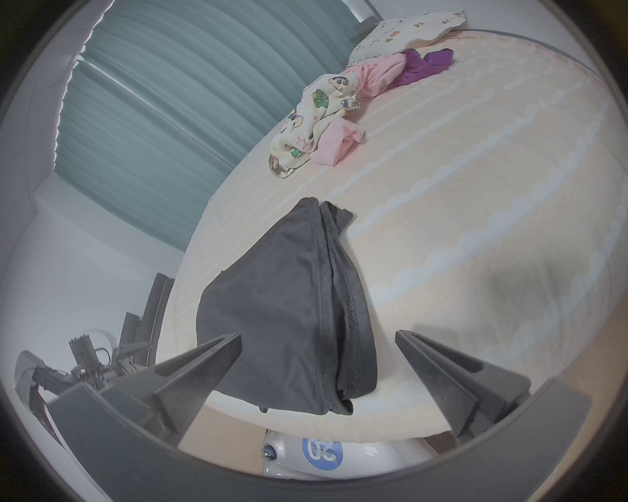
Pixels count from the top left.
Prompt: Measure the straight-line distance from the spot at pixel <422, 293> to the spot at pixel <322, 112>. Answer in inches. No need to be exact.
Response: 13 inches

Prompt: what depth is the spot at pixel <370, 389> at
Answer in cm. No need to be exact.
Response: 9 centimeters

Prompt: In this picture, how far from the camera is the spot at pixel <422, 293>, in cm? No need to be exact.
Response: 11 centimeters

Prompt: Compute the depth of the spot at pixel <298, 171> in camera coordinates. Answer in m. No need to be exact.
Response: 0.34 meters

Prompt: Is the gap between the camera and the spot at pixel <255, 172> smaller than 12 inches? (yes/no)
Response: no

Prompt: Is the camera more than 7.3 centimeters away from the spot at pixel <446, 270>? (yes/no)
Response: yes

